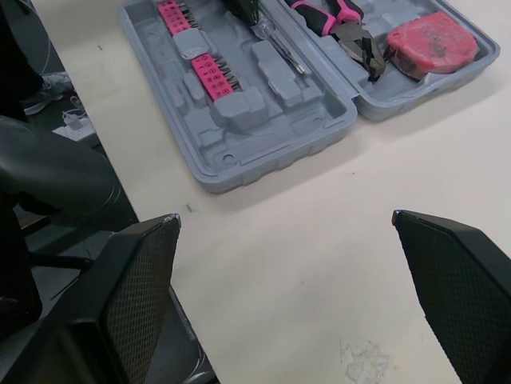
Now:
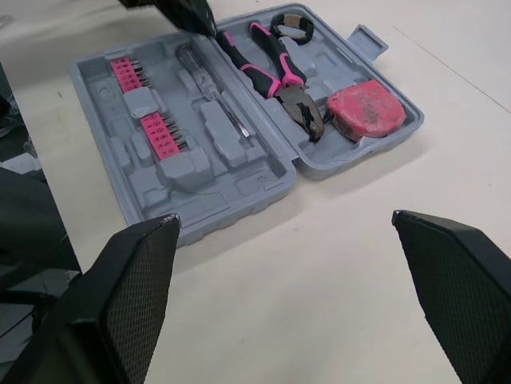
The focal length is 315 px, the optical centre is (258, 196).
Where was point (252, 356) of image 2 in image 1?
[315, 292]
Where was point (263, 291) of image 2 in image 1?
[323, 231]
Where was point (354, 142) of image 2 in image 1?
[418, 80]
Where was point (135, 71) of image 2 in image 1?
[182, 13]
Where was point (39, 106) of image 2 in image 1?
[90, 53]
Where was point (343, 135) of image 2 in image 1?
[405, 74]
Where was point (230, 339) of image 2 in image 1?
[291, 275]
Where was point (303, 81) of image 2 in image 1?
[360, 16]
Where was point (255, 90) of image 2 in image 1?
[308, 28]
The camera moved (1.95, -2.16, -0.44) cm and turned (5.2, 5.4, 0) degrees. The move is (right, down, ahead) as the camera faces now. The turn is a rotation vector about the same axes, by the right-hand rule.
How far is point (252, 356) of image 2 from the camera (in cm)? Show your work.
In image 1: (315, 292)
Lens distortion: small
Without the rotation = (315, 292) rotated by (-5.2, -5.4, 0) degrees = (286, 323)
Disparity in x = 286 - 252 = 34 px
Pixels from centre = 286 - 258 = 28 px
Depth = (focal length · move right - pixels from centre · move ahead) / disparity = (315 · 1.95 - 28 · (-0.44)) / 34 = (614.25 - (-12.32)) / 34 = 626.57 / 34 = 18.4 cm
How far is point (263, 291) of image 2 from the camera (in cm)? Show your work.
In image 1: (323, 231)
Lens distortion: small
Without the rotation = (323, 231) rotated by (-5.2, -5.4, 0) degrees = (293, 260)
Disparity in y = 260 - 291 = -31 px
Pixels from centre = 260 - 196 = 64 px
Depth = (focal length · move down - pixels from centre · move ahead) / disparity = (315 · (-2.16) - 64 · (-0.44)) / (-31) = (-680.4 - (-28.16)) / (-31) = -652.24 / (-31) = 21.0 cm
